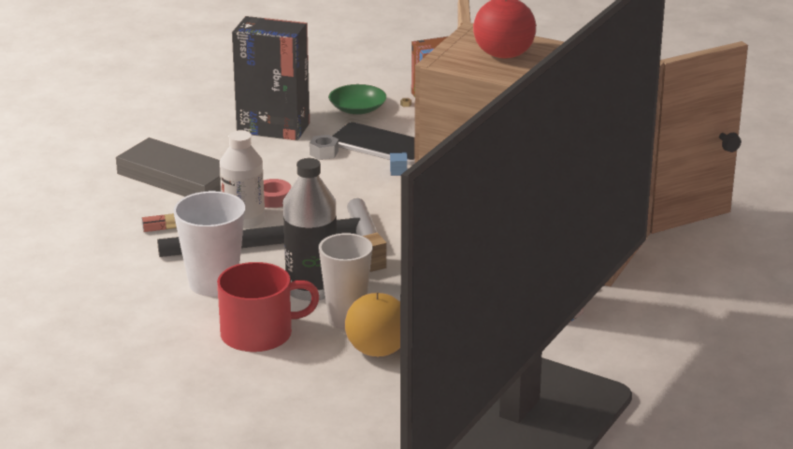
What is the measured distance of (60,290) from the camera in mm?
2374

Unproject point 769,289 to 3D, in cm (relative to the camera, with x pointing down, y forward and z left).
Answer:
(8.5, 237.7, -48.5)

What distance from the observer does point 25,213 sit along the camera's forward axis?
2.549m

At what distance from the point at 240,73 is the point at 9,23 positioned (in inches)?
23.81

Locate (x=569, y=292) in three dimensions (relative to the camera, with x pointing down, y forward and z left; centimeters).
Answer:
(7.8, 211.3, -20.1)

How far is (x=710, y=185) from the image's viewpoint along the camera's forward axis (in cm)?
250.6

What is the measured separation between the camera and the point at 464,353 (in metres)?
1.888

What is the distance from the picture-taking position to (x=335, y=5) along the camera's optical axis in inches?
125.53

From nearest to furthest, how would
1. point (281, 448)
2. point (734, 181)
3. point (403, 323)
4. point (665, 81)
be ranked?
point (403, 323)
point (281, 448)
point (665, 81)
point (734, 181)

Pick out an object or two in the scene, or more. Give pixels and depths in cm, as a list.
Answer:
- bottle (308,226): 229.7 cm

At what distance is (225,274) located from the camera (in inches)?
89.42

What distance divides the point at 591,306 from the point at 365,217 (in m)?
0.346

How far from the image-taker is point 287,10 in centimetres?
316.7

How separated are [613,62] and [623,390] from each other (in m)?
0.396

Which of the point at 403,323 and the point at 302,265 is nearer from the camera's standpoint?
the point at 403,323

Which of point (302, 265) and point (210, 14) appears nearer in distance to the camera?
point (302, 265)

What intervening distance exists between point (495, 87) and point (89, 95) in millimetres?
825

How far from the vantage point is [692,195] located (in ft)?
8.199
